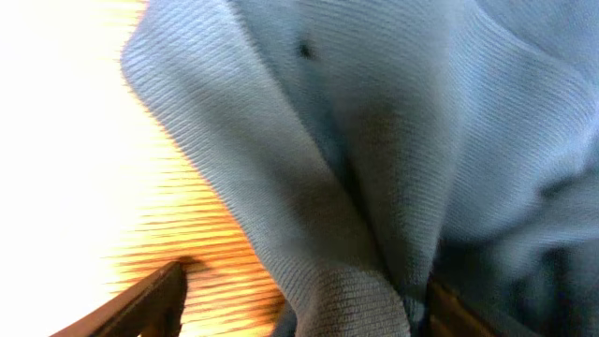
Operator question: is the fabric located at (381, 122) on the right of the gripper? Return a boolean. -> true
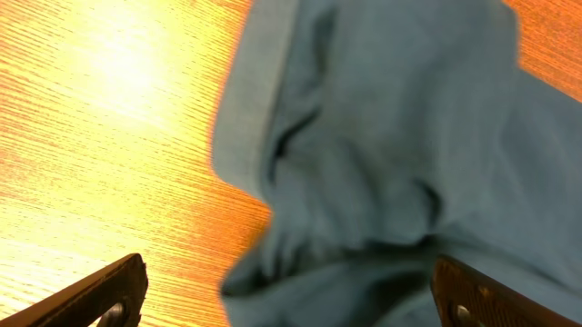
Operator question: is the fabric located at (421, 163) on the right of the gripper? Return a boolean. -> true
